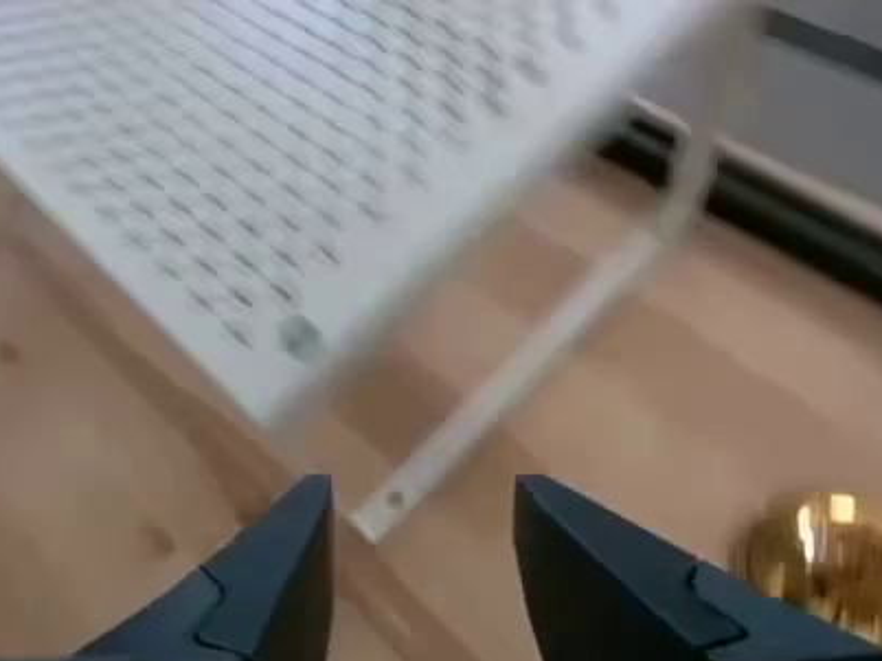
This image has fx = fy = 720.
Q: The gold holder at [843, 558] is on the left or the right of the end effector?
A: right
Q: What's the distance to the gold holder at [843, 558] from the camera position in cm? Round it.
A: 24
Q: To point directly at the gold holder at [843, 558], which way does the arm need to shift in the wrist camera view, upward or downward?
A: down
